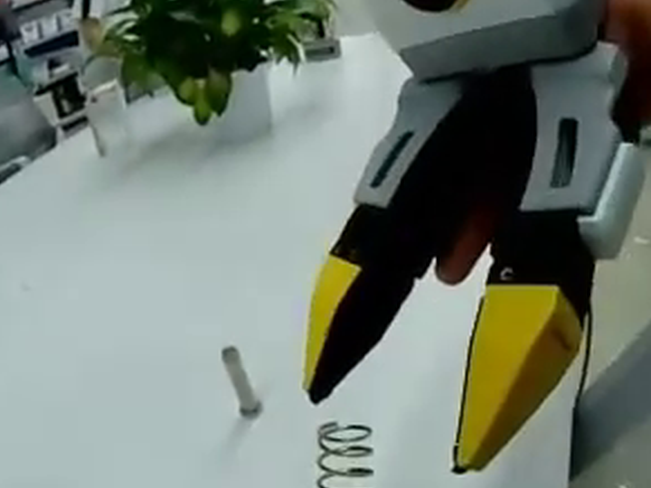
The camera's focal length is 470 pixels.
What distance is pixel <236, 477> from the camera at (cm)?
roughly 27.1cm
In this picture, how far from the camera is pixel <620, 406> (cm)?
roughly 24.5cm
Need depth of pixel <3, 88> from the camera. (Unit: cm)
roughly 194.3cm
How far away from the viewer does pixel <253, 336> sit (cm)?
roughly 38.4cm
